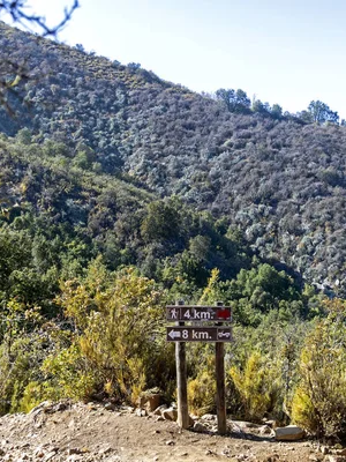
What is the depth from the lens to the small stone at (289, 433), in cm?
519.9
